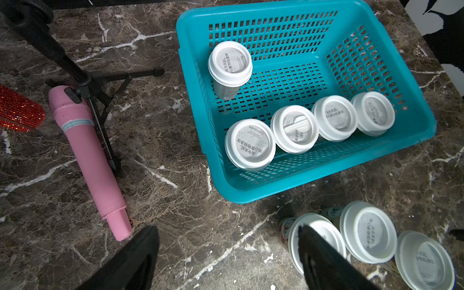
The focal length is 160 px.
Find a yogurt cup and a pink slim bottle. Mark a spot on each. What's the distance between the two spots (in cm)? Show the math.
Yogurt cup: at (229, 61), depth ~ 25.4 cm
Pink slim bottle: at (71, 114), depth ~ 23.6 cm
Offset across the image ~ 24.3 cm
Depth offset = 25.4 - 23.6 = 1.8 cm
Distance = sqrt(offset across the image**2 + depth offset**2) = sqrt(24.3**2 + 1.8**2) = 24.4 cm
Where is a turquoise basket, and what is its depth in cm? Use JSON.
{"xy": [321, 47], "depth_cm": 36.3}
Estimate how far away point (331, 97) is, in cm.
25.8
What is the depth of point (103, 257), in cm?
23.1
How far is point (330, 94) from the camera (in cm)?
36.1
